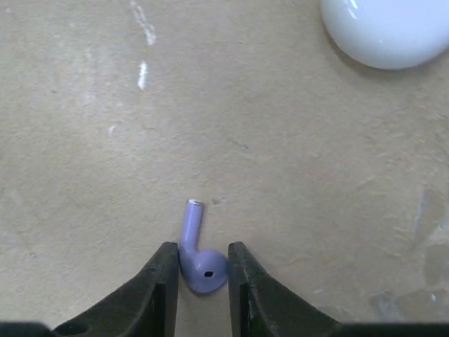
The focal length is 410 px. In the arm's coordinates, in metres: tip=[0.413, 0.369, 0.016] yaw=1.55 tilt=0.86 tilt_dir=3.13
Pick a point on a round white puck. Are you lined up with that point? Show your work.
Round white puck: at (398, 0)
Spot straight below the gripper: (203, 250)
Offset right in the image ≈ 0.061 m
Offset up in the image ≈ 0.081 m
Image right, in the arm's axes = (cos(yaw), sin(yaw)) = (cos(1.55), sin(1.55)) = (0.021, 1.000)
Image up, in the arm's axes = (-sin(yaw), cos(yaw)) = (-1.000, 0.021)
Move = offset right × image right + offset up × image up = 0.061 × (0.021, 1.000) + 0.081 × (-1.000, 0.021) = (-0.080, 0.063) m
New position = tip + move = (0.413, 0.369) + (-0.080, 0.063) = (0.333, 0.432) m
Length of the move = √((-0.080)² + 0.063²) = 0.102 m
Lined up (within 0.02 m)? 0.102 ≥ 0.02, so no
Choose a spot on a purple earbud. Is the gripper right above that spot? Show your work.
Purple earbud: at (203, 270)
Spot straight below the gripper: (203, 250)
Offset right in the image ≈ 0.000 m
Offset up in the image ≈ -0.007 m
Image right, in the arm's axes = (cos(yaw), sin(yaw)) = (cos(1.55), sin(1.55)) = (0.021, 1.000)
Image up, in the arm's axes = (-sin(yaw), cos(yaw)) = (-1.000, 0.021)
Move = offset right × image right + offset up × image up = 0.000 × (0.021, 1.000) + (-0.007) × (-1.000, 0.021) = (0.007, 0.000) m
New position = tip + move = (0.413, 0.369) + (0.007, 0.000) = (0.420, 0.369) m
Length of the move = √(0.007² + 0.000²) = 0.007 m
Lined up (within 0.02 m)? 0.007 < 0.02, so yes
